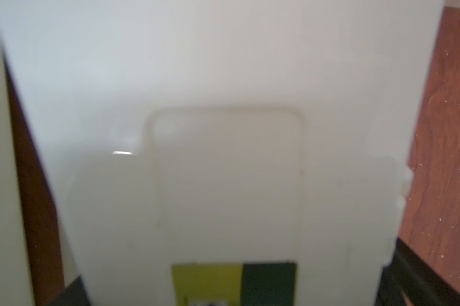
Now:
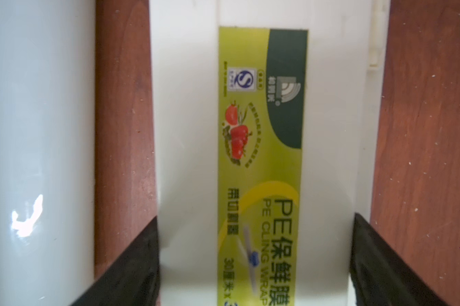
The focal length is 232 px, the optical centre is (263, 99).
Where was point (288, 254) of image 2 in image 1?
out of view
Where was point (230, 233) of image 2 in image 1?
out of view
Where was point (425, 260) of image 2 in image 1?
hidden
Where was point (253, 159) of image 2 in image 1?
out of view
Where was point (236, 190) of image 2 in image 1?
out of view
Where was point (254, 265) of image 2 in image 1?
out of view
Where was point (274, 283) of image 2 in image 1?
out of view
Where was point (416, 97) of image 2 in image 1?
[451, 164]
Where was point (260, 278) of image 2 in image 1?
out of view
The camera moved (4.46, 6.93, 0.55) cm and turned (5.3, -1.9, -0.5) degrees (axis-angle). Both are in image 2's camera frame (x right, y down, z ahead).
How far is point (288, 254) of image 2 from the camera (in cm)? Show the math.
Same point in image 1: out of view, so can't triangulate
Depth ≈ 8.3 cm
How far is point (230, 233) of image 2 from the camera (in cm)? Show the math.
Same point in image 1: out of view, so can't triangulate
Depth ≈ 8.1 cm
